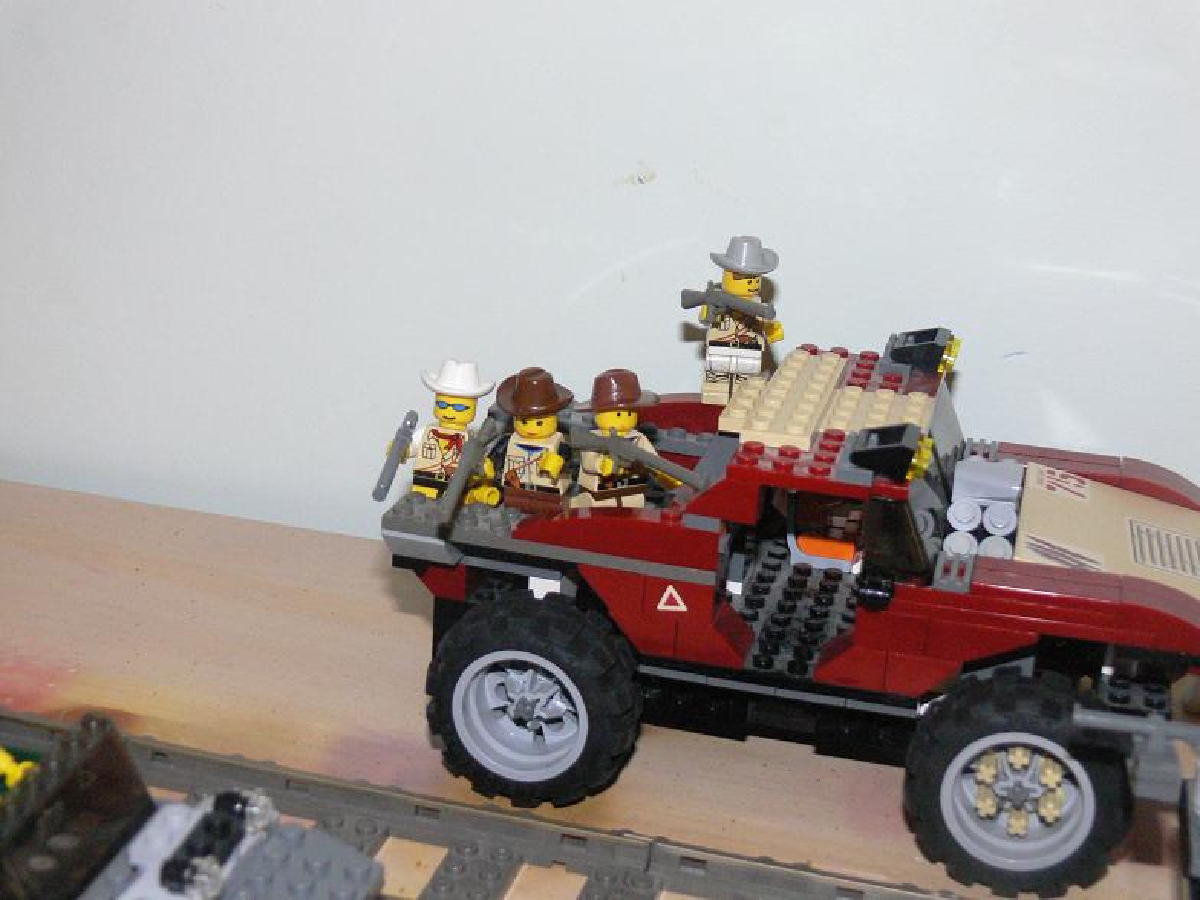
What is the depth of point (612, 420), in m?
0.422
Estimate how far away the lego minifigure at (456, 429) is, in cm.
43.4
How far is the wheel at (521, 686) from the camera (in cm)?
42.2
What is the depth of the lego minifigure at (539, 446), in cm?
42.8
